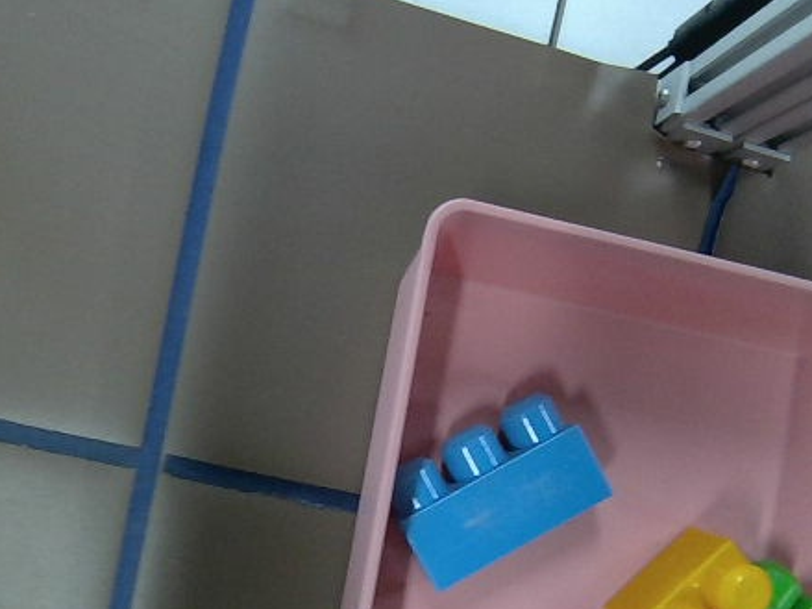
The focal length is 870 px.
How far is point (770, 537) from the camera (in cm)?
46.6
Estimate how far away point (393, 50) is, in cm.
41.2
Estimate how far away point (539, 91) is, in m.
0.42
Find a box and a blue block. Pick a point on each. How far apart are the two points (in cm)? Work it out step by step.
Box: at (779, 413), depth ≈ 46.0 cm
Blue block: at (513, 491), depth ≈ 40.5 cm
Offset across the image ≈ 15.4 cm
Depth offset = 46.0 − 40.5 = 5.5 cm
Total distance = √(offset across the image² + depth offset²) = √(15.4² + 5.5²) = 16.4 cm
